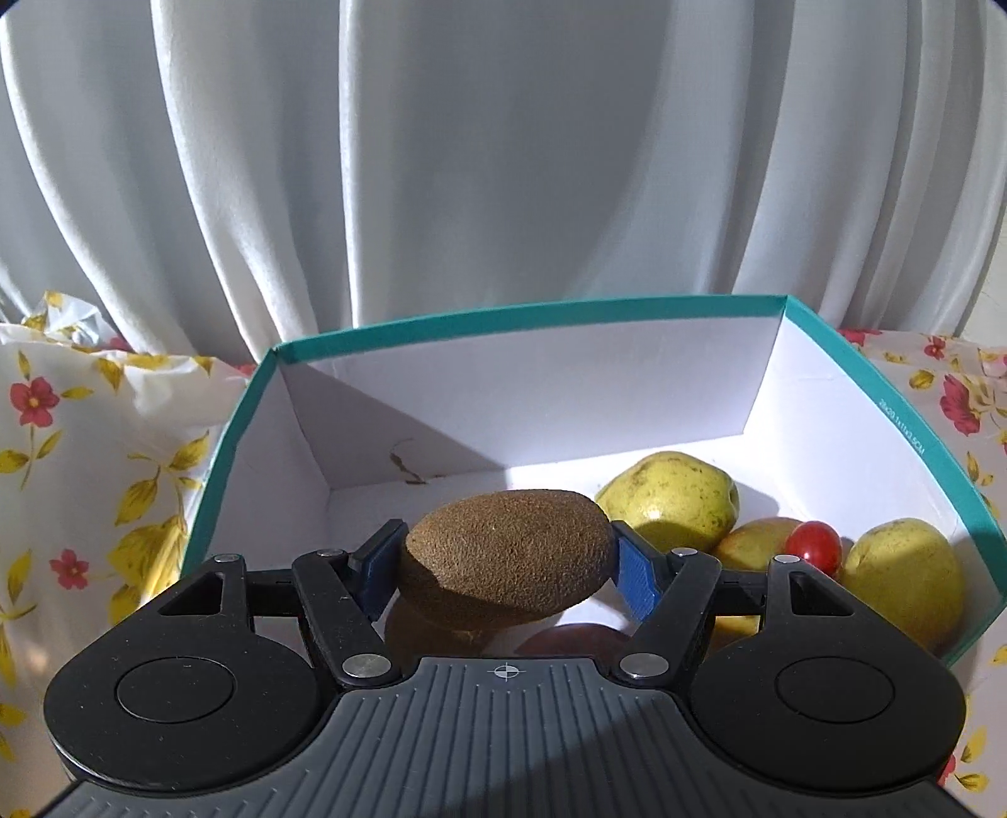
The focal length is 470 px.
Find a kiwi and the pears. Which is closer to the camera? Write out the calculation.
Kiwi: pixel (507, 557), depth ~ 11.9 cm
Pears: pixel (668, 498), depth ~ 19.7 cm
Compare the depths: 11.9 < 19.7
Answer: kiwi
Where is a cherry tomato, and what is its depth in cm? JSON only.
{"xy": [814, 548], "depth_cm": 14.7}
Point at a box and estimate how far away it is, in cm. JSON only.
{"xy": [907, 428], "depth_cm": 15.4}
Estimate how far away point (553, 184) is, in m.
0.320
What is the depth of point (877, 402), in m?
0.172
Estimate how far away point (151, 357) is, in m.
0.276
